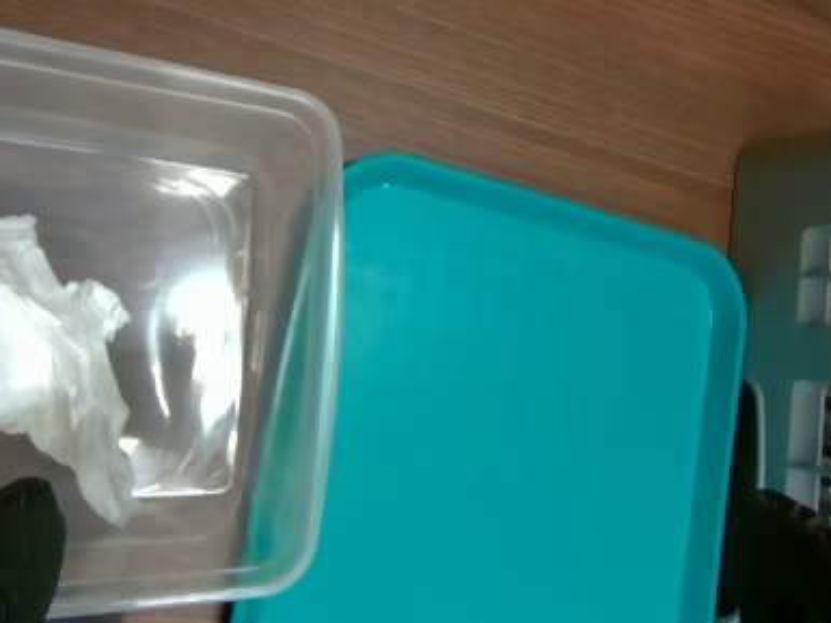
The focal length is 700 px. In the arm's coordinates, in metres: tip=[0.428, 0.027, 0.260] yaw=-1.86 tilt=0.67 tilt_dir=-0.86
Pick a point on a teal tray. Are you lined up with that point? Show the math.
Teal tray: pixel (542, 361)
Where the gripper would land if lowered vertically: (179, 384)
Offset right in the image ≈ 0.207 m
Offset up in the image ≈ 0.010 m
Image right, in the arm's axes = (cos(yaw), sin(yaw)) = (cos(-1.86), sin(-1.86)) = (-0.285, -0.958)
Image up, in the arm's axes = (-sin(yaw), cos(yaw)) = (0.958, -0.285)
Move = offset right * image right + offset up * image up = 0.207 * (-0.285, -0.958) + 0.010 * (0.958, -0.285) = (-0.049, -0.201) m
Goal = tip + move = (0.428, 0.027) + (-0.049, -0.201) = (0.379, -0.174) m
Distance to move = sqrt((-0.049)^2 + (-0.201)^2) = 0.207 m
Lined up (within 0.02 m)? 0.207 >= 0.02, so no
